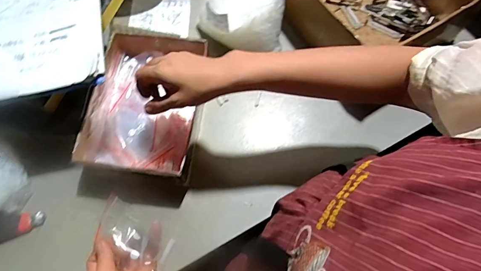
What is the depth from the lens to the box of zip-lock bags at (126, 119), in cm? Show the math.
Edges: (150, 33), (127, 171)
True size across the line of sight ≈ 23.9 cm
Size in the image = √((150 - 127)² + (171 - 33)²) = 140 px
Focal length ≈ 330 px
Depth = focal length · true size / size in the image = 330 · 23.9 / 140 = 56.3 cm
